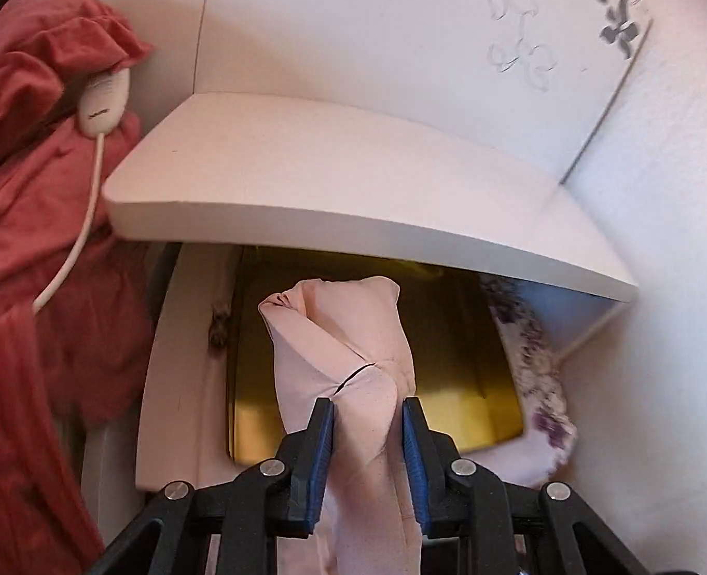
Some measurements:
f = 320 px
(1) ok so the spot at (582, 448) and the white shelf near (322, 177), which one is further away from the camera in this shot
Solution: The spot at (582, 448).
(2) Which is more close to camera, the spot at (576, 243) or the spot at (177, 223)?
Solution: The spot at (177, 223).
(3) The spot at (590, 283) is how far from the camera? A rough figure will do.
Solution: About 0.27 m.
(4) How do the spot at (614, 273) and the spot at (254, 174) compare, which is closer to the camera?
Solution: The spot at (254, 174).
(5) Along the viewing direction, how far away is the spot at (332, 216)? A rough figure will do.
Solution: About 0.19 m.
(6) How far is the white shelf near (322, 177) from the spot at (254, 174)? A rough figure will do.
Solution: About 0.05 m.
